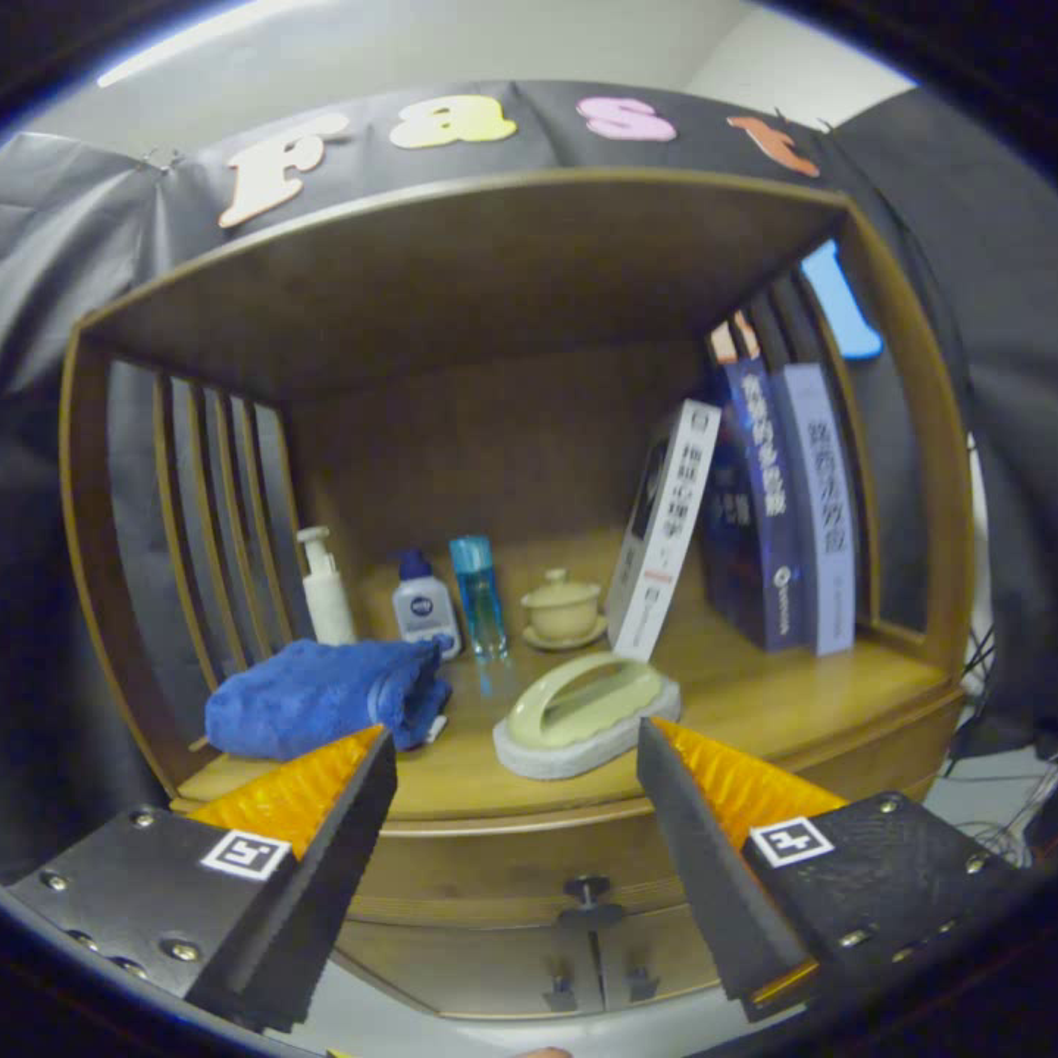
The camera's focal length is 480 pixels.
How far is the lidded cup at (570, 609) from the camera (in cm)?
46.1
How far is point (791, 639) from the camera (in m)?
0.34
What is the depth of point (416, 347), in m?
0.44
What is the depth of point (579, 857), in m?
0.20
